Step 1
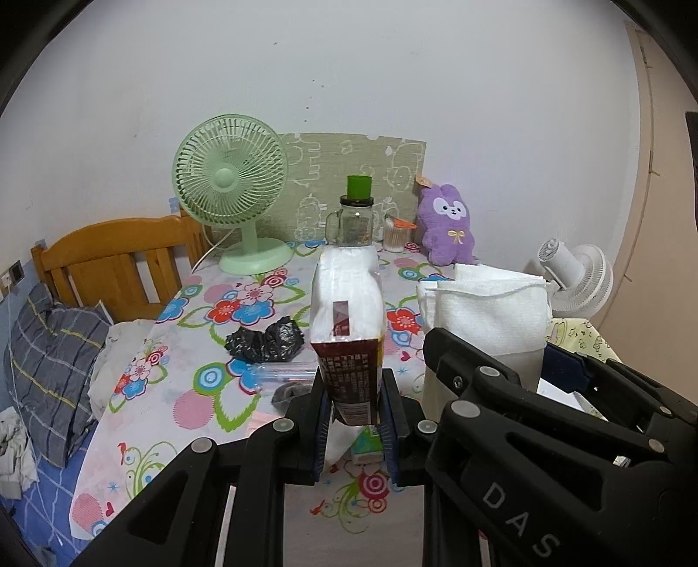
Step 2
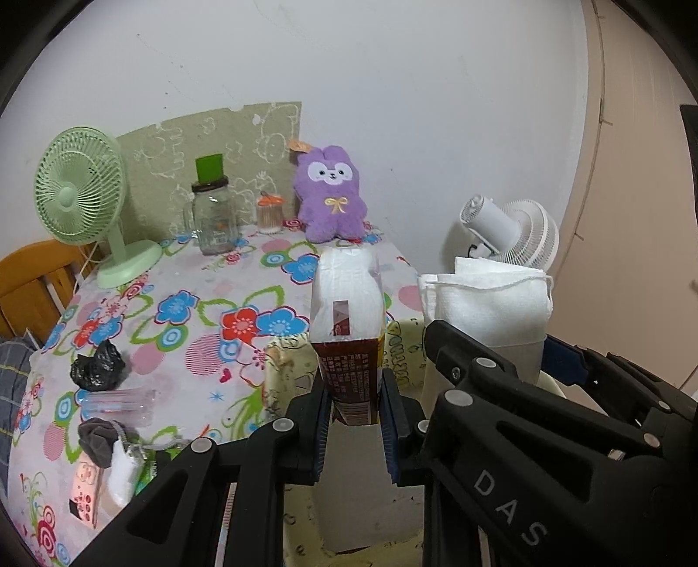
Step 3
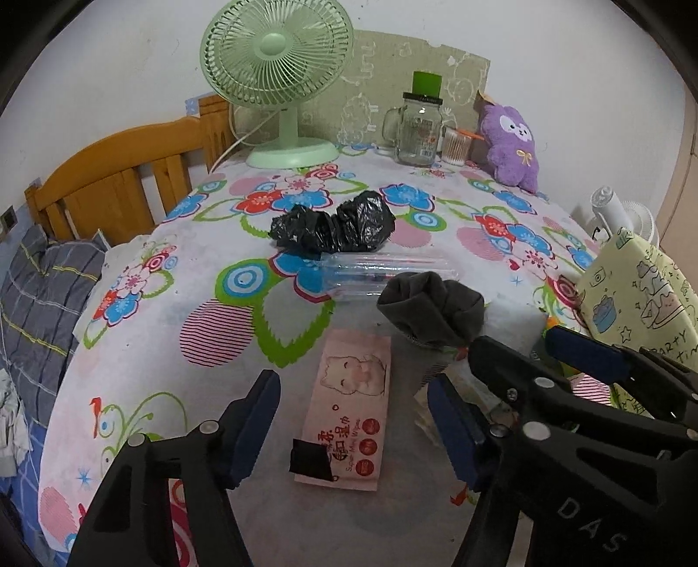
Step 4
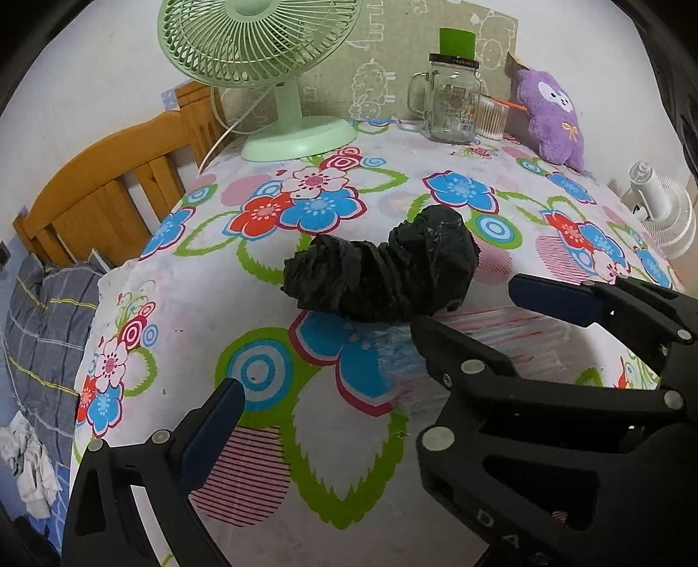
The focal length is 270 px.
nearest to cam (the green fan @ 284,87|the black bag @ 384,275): black bag
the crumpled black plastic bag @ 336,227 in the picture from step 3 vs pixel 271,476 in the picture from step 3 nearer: pixel 271,476 in the picture from step 3
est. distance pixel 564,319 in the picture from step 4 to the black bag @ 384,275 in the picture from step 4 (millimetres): 96
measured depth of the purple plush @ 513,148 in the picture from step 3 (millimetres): 410
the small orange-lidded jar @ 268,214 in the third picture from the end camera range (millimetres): 511
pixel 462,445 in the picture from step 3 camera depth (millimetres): 68
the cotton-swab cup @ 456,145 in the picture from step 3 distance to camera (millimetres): 461
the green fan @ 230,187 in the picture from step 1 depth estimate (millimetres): 389
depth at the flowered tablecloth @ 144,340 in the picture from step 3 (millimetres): 154
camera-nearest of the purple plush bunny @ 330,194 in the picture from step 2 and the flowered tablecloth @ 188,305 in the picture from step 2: flowered tablecloth
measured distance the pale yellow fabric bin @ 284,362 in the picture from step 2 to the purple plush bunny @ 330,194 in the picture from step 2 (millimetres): 398
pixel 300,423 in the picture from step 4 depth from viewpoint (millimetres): 114
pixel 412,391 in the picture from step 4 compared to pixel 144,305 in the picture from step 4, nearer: pixel 412,391 in the picture from step 4
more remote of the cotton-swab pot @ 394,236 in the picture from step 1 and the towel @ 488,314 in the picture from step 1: cotton-swab pot
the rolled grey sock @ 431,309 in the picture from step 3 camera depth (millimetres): 129
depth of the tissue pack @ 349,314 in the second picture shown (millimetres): 82
